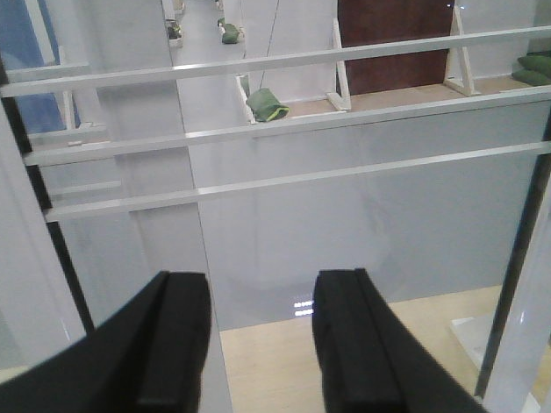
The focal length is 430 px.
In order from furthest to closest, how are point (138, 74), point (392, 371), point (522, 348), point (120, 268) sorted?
point (522, 348)
point (120, 268)
point (138, 74)
point (392, 371)

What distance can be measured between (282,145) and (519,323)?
47.2 centimetres

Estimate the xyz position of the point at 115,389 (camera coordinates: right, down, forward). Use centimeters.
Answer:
(-2.6, 2.9, 7.2)

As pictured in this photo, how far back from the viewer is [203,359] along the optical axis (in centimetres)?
10.2

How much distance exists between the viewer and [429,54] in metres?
0.420

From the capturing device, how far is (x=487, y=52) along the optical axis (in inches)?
16.88

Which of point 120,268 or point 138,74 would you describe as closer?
point 138,74

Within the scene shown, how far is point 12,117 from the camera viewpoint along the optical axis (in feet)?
1.294

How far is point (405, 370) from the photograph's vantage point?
0.258 feet

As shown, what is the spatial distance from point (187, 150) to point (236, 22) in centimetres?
13.1

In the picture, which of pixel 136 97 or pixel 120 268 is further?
pixel 120 268

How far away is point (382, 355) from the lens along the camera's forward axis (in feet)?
0.272

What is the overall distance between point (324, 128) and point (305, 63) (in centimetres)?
6.8

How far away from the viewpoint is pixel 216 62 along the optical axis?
402 millimetres

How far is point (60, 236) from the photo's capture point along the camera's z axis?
1.546 feet

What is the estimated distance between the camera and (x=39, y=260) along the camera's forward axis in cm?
50.7

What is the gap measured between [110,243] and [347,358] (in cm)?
43.8

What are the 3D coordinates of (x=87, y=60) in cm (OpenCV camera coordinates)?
(-16.3, -12.7, 37.3)

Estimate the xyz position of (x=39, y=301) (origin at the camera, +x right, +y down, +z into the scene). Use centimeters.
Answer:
(-29.1, 11.6, 54.1)

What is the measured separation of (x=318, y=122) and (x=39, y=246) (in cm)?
34.4

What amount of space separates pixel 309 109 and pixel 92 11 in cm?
20.9

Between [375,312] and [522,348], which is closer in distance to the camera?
[375,312]

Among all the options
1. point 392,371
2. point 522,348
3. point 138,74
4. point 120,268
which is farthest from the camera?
point 522,348
